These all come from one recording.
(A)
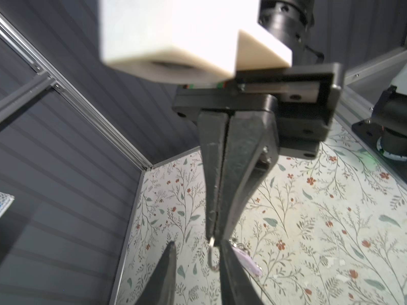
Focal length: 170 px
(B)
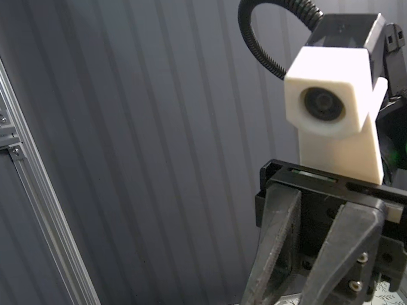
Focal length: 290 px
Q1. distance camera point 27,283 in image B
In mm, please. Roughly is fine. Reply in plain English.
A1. Point 27,283 in image B sits about 625 mm away.

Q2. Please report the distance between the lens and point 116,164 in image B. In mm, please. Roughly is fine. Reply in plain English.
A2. Maybe 676 mm.

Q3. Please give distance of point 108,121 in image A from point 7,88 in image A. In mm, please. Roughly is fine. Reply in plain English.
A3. Roughly 275 mm in a straight line.

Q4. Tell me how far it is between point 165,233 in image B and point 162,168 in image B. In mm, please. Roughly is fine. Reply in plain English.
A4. 148 mm or so.

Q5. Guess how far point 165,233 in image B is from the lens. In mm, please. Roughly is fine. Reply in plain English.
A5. I'd estimate 694 mm.

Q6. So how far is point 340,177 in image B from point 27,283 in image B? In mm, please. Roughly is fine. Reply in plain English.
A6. About 670 mm apart.

